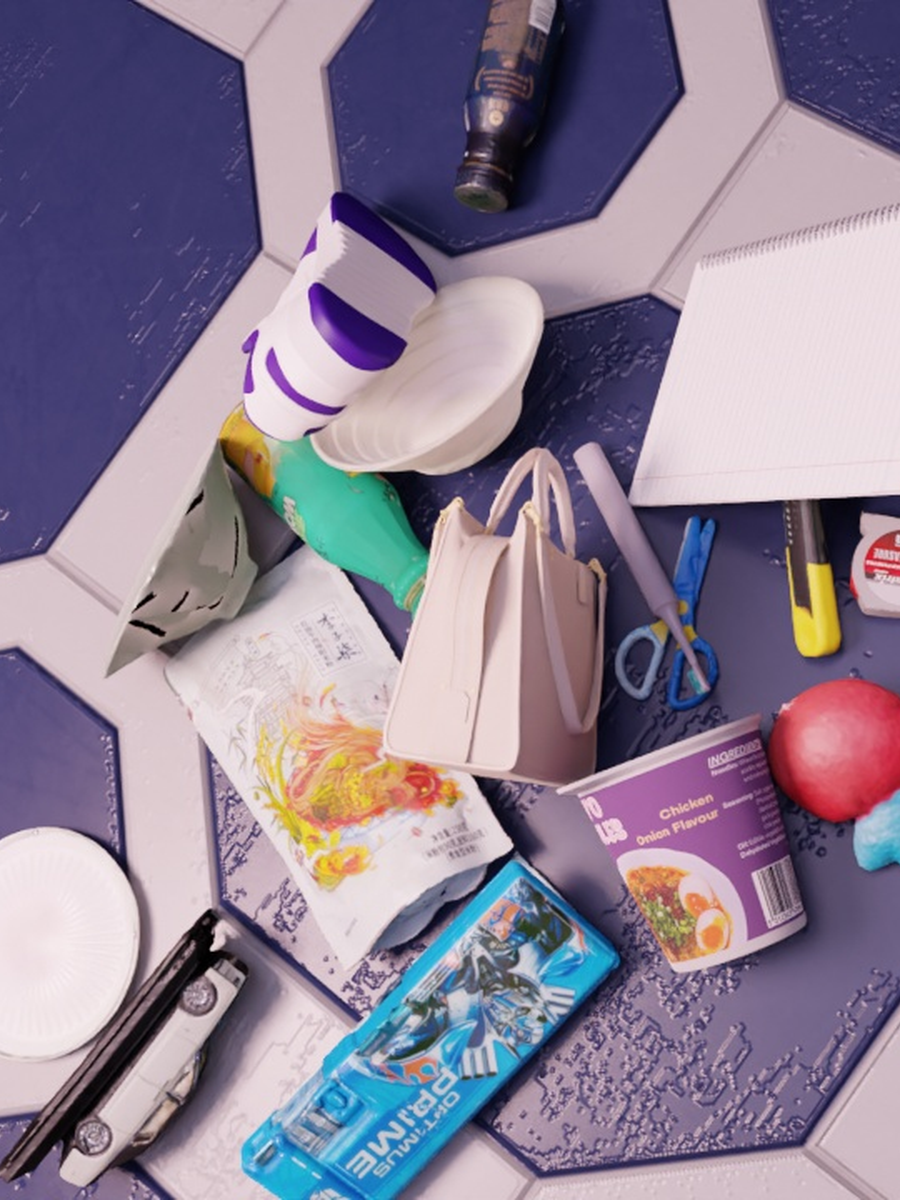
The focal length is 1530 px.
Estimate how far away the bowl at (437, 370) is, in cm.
100.8
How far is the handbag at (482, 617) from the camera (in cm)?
90.5
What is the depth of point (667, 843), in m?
0.825
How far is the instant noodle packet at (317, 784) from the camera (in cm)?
100.1
